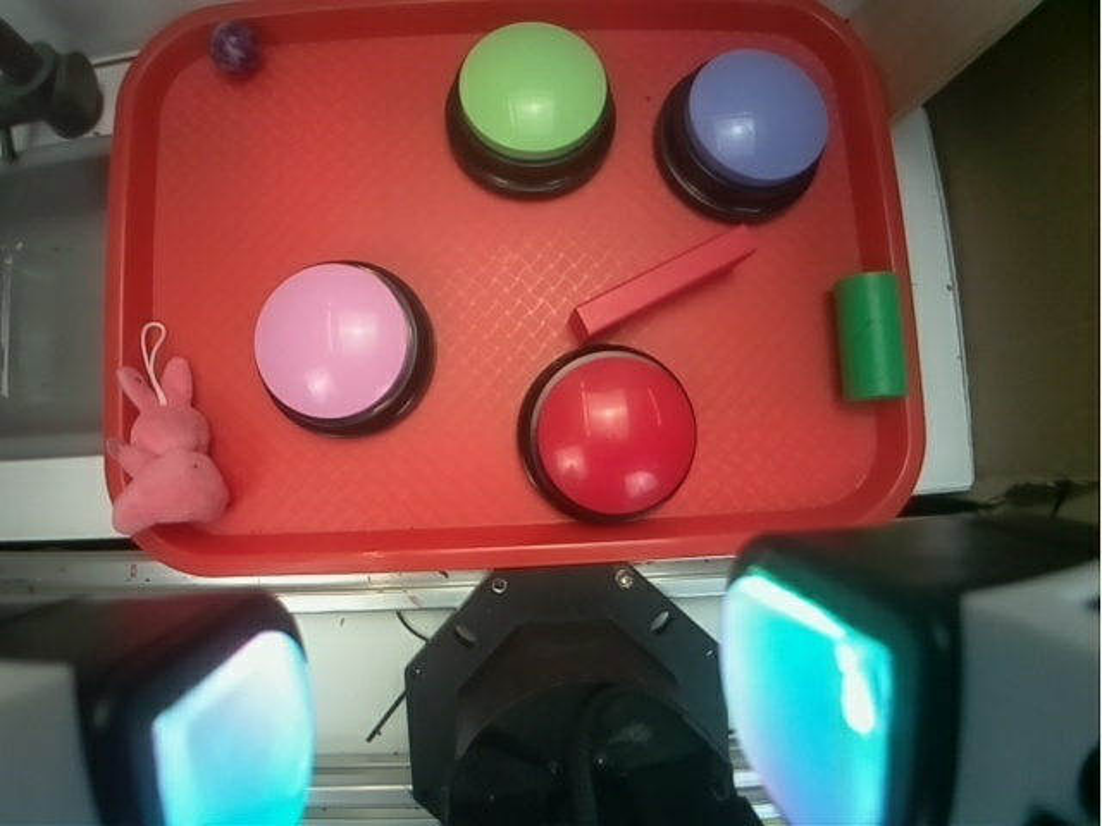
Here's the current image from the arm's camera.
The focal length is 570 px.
Query: Estimate the distance from the camera to the red plastic tray.
Result: Looks like 29.5 cm.
Query: From where this photo was taken, how far away is the glossy red domed button?
Result: The glossy red domed button sits about 25.4 cm away.
Query: Is the glossy red domed button small enough across to fit a 5.1 cm opening?
Result: no
